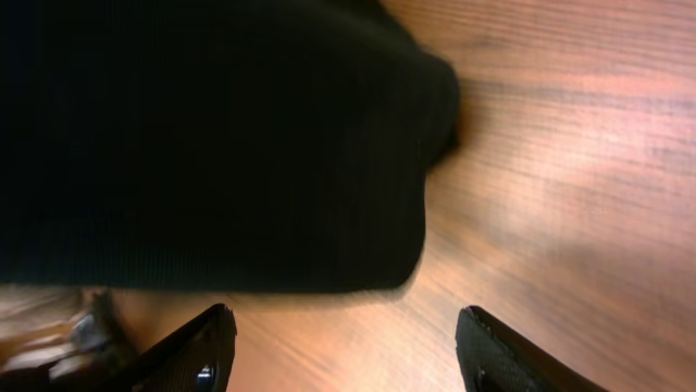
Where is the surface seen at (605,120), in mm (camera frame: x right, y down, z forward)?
(148, -42, 199)

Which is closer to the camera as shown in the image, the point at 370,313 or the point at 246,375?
the point at 370,313

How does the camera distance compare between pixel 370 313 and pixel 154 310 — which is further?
pixel 154 310

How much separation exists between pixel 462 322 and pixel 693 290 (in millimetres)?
171

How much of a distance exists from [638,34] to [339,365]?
0.31m

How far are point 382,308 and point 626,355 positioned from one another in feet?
0.51

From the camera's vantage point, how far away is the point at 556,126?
0.21 metres

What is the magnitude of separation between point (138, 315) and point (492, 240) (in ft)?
1.64

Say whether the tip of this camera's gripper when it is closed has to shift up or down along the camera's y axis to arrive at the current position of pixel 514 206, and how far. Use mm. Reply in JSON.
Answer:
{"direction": "up", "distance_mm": 27}

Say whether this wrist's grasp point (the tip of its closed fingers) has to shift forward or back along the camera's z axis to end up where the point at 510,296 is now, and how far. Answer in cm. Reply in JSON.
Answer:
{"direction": "forward", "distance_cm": 13.3}

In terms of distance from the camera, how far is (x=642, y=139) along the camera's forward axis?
18.9 cm

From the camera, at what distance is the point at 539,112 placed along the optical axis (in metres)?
0.22

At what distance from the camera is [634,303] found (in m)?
0.19

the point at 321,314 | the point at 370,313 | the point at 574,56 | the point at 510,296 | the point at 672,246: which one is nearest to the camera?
the point at 672,246

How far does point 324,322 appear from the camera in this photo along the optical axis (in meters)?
0.32

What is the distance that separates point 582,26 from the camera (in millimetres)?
204

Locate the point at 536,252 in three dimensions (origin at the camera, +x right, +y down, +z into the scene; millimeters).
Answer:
(120, 36, 219)

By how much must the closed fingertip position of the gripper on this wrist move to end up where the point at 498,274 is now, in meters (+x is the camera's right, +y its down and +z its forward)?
(0.102, 0.018, 0.137)

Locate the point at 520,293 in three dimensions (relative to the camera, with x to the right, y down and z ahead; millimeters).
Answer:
(112, 63, 225)

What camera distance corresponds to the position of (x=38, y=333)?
410 mm

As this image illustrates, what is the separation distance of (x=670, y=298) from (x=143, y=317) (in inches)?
22.36

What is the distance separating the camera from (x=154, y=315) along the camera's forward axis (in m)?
0.48

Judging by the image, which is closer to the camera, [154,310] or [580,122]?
[580,122]

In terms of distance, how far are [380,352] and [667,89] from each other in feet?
0.82

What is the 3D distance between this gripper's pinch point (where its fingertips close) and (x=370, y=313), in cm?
20.4

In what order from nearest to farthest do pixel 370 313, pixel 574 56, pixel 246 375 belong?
pixel 574 56 < pixel 370 313 < pixel 246 375

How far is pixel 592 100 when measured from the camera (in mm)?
202
